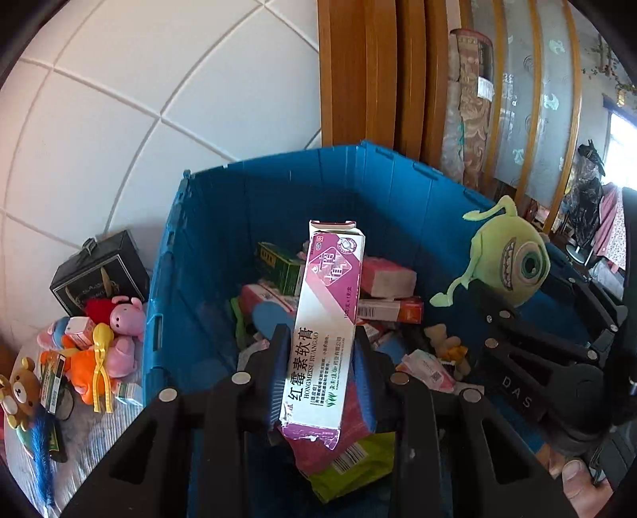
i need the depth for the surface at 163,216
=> 0.566 m
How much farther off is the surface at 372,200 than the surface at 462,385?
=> 0.205 m
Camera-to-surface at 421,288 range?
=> 0.418 m
